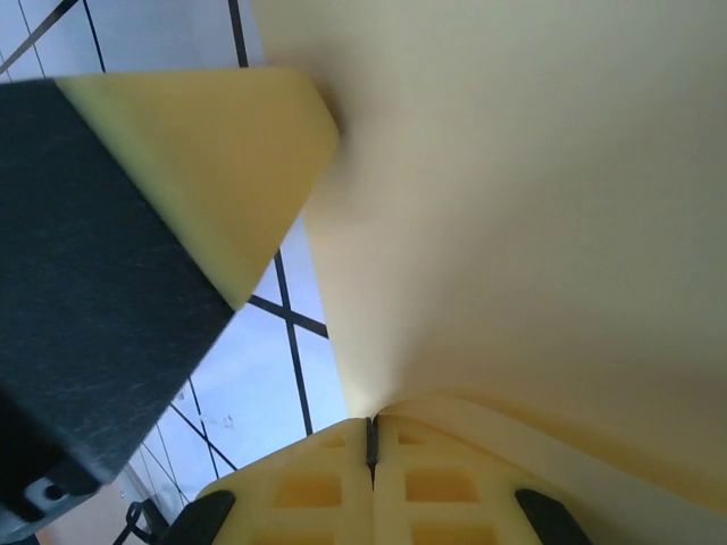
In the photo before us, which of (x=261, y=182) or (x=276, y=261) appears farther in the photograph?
(x=276, y=261)

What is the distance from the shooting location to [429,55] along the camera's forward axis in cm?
6.7

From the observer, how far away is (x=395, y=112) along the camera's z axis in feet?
0.245

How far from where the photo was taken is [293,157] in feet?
0.239

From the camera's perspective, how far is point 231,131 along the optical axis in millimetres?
64

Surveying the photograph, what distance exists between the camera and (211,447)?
227 mm

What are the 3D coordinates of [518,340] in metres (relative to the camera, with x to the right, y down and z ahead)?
(0.025, 0.010, 0.072)

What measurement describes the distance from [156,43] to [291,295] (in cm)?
8.5

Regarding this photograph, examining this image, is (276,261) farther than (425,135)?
Yes

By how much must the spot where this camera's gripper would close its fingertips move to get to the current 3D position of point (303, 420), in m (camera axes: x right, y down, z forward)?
(-0.020, 0.010, 0.046)

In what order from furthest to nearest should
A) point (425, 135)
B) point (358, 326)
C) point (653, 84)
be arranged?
point (358, 326)
point (425, 135)
point (653, 84)

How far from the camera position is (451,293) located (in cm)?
7.9

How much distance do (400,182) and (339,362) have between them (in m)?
0.053

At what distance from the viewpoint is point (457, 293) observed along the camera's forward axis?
0.078 meters

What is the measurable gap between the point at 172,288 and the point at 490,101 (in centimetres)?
5.1

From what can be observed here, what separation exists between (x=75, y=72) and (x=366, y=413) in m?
0.193

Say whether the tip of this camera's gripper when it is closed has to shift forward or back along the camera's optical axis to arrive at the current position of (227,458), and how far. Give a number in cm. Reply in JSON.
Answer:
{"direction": "forward", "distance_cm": 12.0}

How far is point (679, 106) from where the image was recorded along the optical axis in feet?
0.155

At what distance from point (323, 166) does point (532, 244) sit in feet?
0.122

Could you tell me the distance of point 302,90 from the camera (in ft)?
0.252

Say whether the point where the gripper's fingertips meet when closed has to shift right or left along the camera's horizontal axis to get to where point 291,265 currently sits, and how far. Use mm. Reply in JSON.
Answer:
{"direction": "left", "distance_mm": 20}

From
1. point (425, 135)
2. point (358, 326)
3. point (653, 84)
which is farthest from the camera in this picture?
point (358, 326)

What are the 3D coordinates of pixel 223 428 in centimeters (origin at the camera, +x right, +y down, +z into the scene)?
(-6.4, 6.9, 20.4)

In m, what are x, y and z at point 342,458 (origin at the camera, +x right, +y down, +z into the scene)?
(-0.003, 0.029, 0.073)

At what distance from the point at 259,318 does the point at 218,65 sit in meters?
0.071

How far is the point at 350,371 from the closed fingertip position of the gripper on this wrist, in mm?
21
